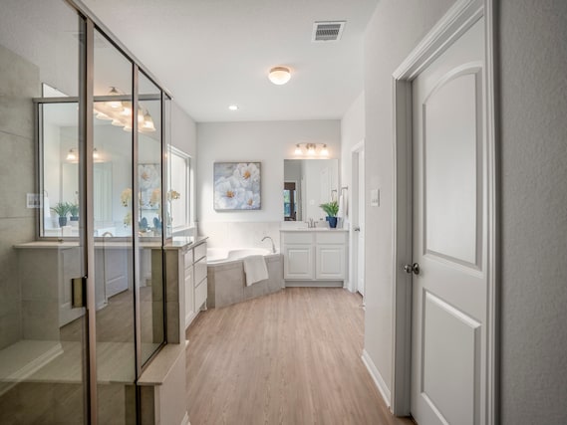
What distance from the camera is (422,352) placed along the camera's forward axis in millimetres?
1680

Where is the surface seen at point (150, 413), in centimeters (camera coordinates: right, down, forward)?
(-60, 91, 133)

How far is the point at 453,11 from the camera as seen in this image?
120cm

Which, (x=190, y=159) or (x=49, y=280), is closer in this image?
(x=49, y=280)

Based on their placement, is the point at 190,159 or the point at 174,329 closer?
the point at 174,329

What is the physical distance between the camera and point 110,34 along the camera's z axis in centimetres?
116

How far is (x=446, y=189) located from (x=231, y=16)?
1.91 m

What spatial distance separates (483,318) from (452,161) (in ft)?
2.19

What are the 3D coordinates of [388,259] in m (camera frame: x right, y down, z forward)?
(0.67, 0.30, 1.97)

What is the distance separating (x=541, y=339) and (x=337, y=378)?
166 centimetres

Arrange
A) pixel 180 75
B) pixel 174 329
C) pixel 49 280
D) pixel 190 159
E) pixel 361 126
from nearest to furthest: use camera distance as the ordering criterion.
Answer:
pixel 49 280 < pixel 174 329 < pixel 180 75 < pixel 361 126 < pixel 190 159

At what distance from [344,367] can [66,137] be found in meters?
2.37

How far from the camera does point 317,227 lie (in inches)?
196

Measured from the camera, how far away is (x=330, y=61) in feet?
9.73

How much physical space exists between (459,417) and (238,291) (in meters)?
2.97

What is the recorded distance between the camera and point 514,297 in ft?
3.09

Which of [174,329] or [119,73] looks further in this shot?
[174,329]

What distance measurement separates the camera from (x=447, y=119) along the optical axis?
1439 mm

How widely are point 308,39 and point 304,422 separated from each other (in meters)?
2.80

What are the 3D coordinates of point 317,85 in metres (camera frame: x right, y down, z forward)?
(0.39, -1.50, 3.56)

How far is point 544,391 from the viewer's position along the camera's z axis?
0.84 metres

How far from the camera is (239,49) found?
8.78ft

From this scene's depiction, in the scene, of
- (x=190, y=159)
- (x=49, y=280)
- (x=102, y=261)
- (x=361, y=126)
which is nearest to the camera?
(x=49, y=280)
